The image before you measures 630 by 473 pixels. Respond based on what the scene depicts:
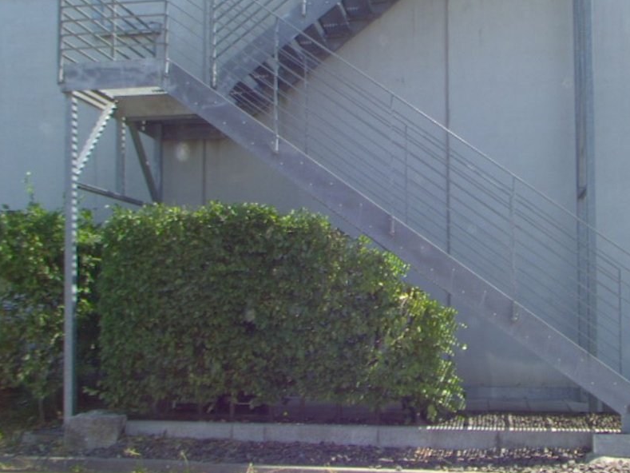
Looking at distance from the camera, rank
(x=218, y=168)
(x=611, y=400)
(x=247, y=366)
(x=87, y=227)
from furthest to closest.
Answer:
(x=218, y=168)
(x=87, y=227)
(x=247, y=366)
(x=611, y=400)

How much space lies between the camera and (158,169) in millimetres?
9385

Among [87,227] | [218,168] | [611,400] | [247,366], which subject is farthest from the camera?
[218,168]

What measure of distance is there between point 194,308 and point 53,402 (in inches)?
77.8

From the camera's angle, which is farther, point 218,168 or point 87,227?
point 218,168

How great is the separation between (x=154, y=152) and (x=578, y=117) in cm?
494

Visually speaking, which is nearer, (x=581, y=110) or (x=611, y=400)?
(x=611, y=400)

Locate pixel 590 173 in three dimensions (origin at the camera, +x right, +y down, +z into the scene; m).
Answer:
(2.68, -0.59, 7.54)

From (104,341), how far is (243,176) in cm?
247

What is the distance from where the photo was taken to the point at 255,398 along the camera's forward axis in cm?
721

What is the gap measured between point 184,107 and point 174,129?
129cm

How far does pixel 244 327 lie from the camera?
7028mm

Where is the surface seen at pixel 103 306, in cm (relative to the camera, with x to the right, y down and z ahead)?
(-188, 61, 710)

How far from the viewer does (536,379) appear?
8446 millimetres

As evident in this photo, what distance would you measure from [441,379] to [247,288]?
1824 mm

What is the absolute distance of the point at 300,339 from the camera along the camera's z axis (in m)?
6.68

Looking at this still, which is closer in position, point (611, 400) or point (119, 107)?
point (611, 400)

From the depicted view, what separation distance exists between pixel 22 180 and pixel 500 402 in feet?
20.7

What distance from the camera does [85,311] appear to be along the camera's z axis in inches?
301

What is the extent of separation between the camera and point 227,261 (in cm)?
691

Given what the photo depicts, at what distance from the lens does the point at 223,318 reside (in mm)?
6830

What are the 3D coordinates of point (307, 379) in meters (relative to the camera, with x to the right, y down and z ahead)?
(-0.06, 1.23, 7.00)

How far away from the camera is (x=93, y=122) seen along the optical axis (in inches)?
384
